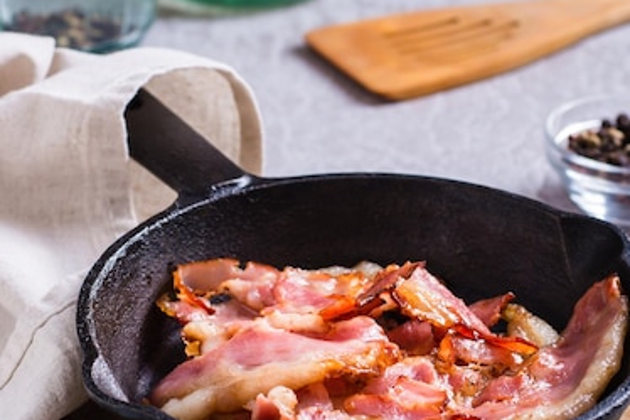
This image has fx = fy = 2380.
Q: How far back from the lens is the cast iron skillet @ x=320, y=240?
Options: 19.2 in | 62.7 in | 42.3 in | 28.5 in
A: 28.5 in
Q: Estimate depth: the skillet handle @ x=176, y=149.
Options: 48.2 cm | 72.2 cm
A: 72.2 cm
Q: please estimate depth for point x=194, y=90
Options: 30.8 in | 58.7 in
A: 30.8 in
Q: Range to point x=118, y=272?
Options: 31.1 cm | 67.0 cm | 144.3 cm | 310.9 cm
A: 67.0 cm
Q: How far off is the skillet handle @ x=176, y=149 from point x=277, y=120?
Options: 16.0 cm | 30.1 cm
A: 16.0 cm
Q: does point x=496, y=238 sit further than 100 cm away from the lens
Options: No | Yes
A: No
